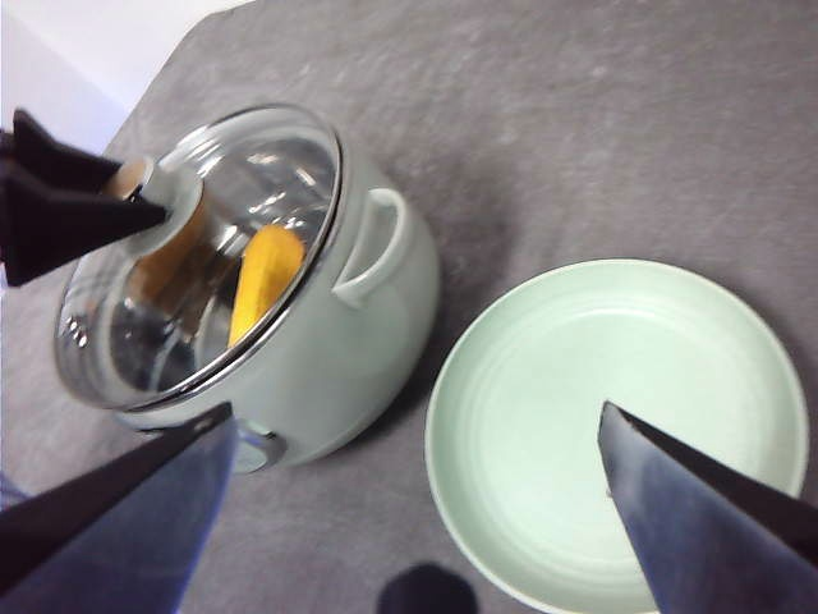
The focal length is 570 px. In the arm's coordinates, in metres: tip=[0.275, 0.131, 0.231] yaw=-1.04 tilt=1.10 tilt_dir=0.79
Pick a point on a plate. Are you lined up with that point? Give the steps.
Plate: at (643, 335)
Spot straight below the gripper: (607, 599)
Error right in the picture ≈ 0.050 m
Error up in the picture ≈ 0.136 m
Picture right, in the arm's axes = (cos(yaw), sin(yaw)) = (cos(-1.04), sin(-1.04)) = (0.506, -0.862)
Picture up, in the arm's axes = (-sin(yaw), cos(yaw)) = (0.862, 0.506)
Move = error right * picture right + error up * picture up = 0.050 * (0.506, -0.862) + 0.136 * (0.862, 0.506) = (0.143, 0.026) m
New position = tip + move = (0.275, 0.131) + (0.143, 0.026) = (0.418, 0.157) m
Distance to move = sqrt(0.143^2 + 0.026^2) = 0.145 m
Lined up (within 0.02 m)? 0.145 >= 0.02, so no
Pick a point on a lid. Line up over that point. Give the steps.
Lid: at (146, 314)
Spot straight below the gripper: (607, 599)
Error right in the picture ≈ -0.285 m
Error up in the picture ≈ 0.202 m
Picture right, in the arm's axes = (cos(yaw), sin(yaw)) = (cos(-1.04), sin(-1.04)) = (0.506, -0.862)
Picture up, in the arm's axes = (-sin(yaw), cos(yaw)) = (0.862, 0.506)
Move = error right * picture right + error up * picture up = -0.285 * (0.506, -0.862) + 0.202 * (0.862, 0.506) = (0.030, 0.348) m
New position = tip + move = (0.275, 0.131) + (0.030, 0.348) = (0.305, 0.479) m
Distance to move = sqrt(0.030^2 + 0.348^2) = 0.349 m
Already lined up (within 0.02 m)? 0.349 >= 0.02, so no
